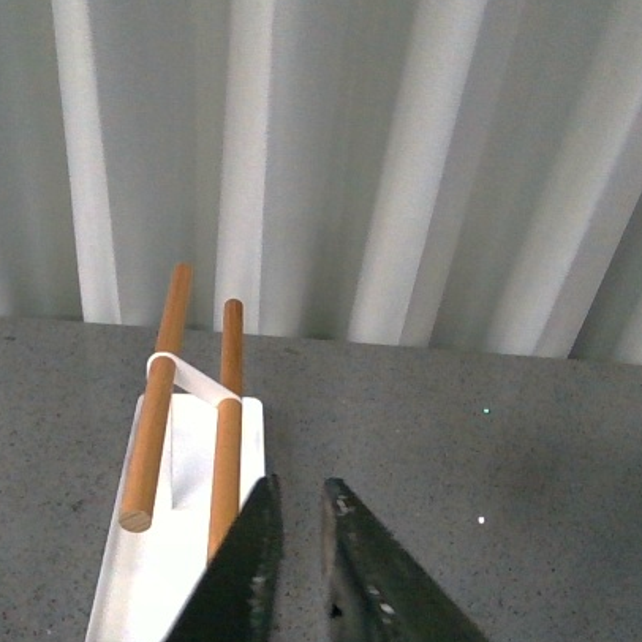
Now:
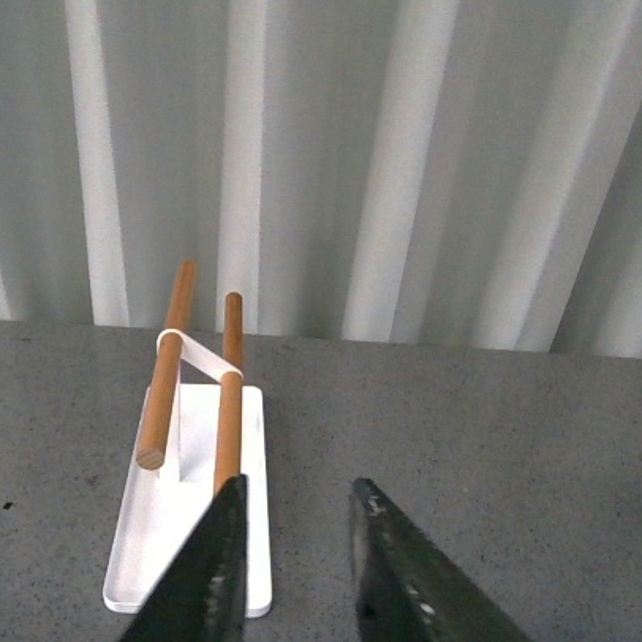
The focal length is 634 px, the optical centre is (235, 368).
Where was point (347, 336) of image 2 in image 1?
[354, 338]
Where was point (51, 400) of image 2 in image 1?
[34, 410]
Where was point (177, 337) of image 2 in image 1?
[170, 361]
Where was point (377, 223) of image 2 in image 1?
[390, 220]
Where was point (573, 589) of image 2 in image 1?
[599, 640]
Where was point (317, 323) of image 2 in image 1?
[322, 323]
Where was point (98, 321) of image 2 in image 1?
[88, 317]
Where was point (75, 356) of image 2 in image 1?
[61, 359]
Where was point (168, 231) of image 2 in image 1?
[163, 224]
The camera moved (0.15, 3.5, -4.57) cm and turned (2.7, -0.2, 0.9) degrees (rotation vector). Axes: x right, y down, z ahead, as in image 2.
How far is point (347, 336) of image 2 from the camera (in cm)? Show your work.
Same point in image 1: (354, 338)
Lens distortion: small
With the camera's turn undone = (354, 338) rotated by (-2.7, 0.2, -0.9) degrees = (356, 366)
Disparity in y = 366 − 336 = 30 px
Pixels from centre = 366 − 368 = -2 px
Depth = (focal length × move down − pixels from centre × move ahead) ÷ disparity = (634 × 3.5 − (-2) × (-4.57)) ÷ 30 = (2219 − 9.14) ÷ 30 = 2209.86 ÷ 30 = 73.7 cm
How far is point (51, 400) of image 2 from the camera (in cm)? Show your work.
Same point in image 1: (34, 410)
Lens distortion: small
With the camera's turn undone = (34, 410) rotated by (-2.7, 0.2, -0.9) degrees = (36, 443)
Disparity in y = 443 − 400 = 43 px
Pixels from centre = 443 − 368 = 75 px
Depth = (focal length × move down − pixels from centre × move ahead) ÷ disparity = (634 × 3.5 − 75 × (-4.57)) ÷ 43 = (2219 − (-342.75)) ÷ 43 = 2561.75 ÷ 43 = 59.6 cm
